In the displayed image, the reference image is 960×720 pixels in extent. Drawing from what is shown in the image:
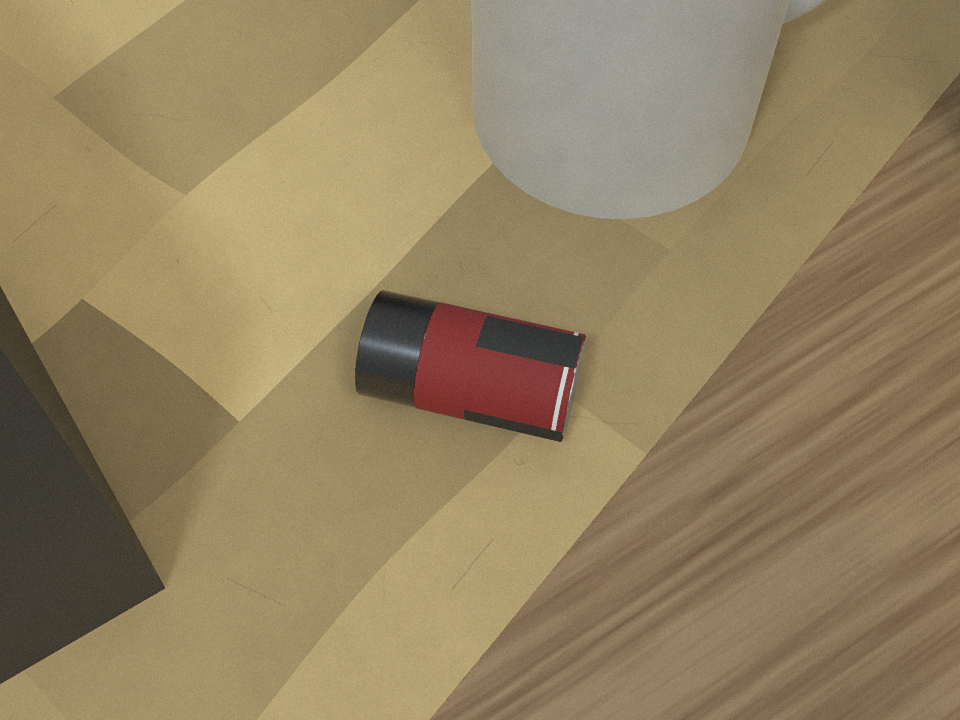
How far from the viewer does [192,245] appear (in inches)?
12.67

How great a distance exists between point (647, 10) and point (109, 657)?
183mm

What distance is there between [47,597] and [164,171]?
0.434 feet

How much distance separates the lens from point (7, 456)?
0.203 m

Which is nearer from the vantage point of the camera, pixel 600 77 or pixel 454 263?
pixel 600 77

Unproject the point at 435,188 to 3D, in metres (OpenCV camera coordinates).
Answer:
(-0.012, -0.047, 0.331)

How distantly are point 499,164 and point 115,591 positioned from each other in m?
0.150

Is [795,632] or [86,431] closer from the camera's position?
[795,632]

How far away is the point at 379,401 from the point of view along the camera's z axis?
0.299 metres

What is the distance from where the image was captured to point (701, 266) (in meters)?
0.318

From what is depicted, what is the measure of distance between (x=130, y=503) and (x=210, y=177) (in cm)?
9.6

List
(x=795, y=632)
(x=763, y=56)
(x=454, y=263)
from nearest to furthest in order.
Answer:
1. (x=795, y=632)
2. (x=763, y=56)
3. (x=454, y=263)

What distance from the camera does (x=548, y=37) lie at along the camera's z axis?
0.276 m

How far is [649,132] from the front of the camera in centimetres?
29.5

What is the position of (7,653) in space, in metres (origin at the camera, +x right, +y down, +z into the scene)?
(-0.099, 0.062, 0.256)

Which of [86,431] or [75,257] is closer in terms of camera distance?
[86,431]

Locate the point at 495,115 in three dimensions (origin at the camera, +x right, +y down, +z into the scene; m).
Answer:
(0.004, -0.064, 0.317)

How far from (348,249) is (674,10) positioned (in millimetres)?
107

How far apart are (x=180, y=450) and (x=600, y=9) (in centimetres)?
14.1

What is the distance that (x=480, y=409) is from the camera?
0.917 ft

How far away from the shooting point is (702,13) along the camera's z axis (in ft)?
0.864

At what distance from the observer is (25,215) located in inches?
12.86

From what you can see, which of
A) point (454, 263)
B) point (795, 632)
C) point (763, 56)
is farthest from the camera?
point (454, 263)
